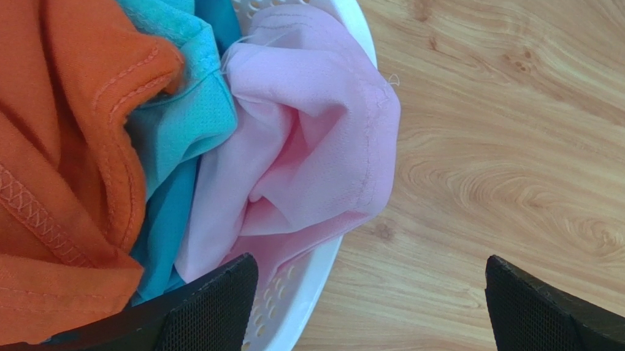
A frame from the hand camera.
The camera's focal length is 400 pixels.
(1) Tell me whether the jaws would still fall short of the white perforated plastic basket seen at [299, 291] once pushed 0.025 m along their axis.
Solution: No
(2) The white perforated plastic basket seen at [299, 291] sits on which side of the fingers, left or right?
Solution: Left
